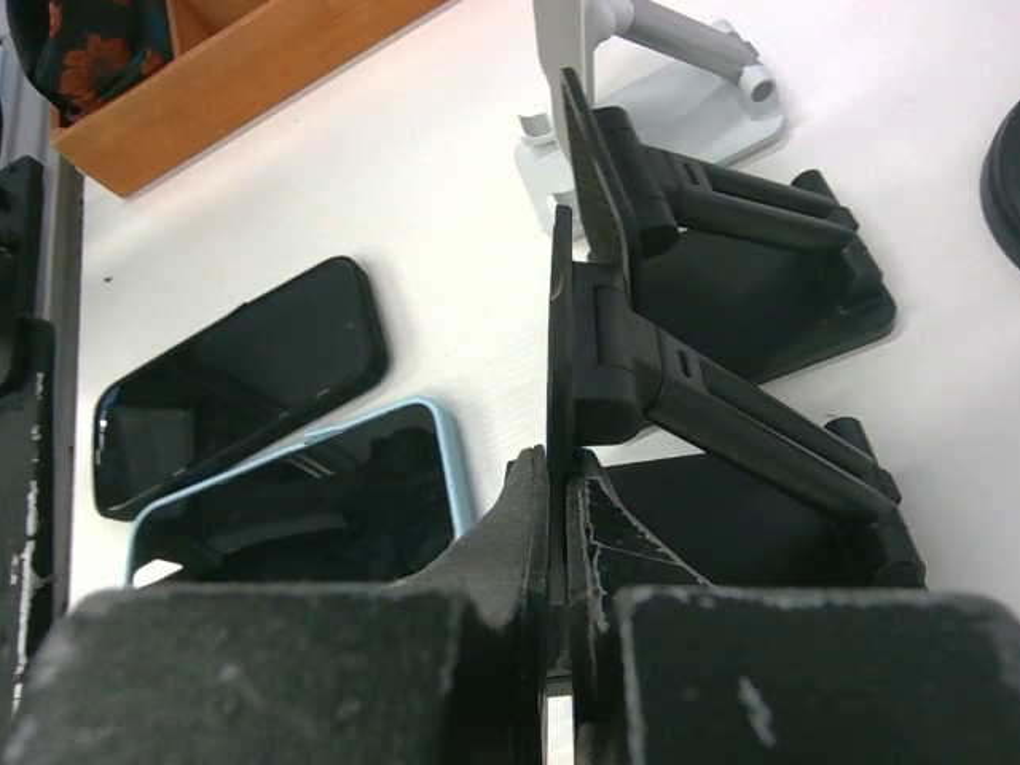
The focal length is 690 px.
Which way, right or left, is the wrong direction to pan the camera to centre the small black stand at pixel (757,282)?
left
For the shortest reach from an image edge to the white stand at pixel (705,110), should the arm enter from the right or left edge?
right
